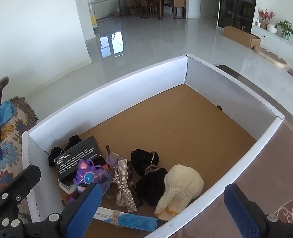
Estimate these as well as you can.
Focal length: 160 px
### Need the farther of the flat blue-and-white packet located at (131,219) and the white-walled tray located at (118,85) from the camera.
white-walled tray

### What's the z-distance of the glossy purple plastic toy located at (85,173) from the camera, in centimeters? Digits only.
22.6

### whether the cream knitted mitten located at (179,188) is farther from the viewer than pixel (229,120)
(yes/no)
no

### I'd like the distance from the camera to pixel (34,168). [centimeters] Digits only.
10.4

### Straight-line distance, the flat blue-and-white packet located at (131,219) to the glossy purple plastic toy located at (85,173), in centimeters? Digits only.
10.1

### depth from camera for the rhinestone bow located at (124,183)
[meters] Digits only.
0.219

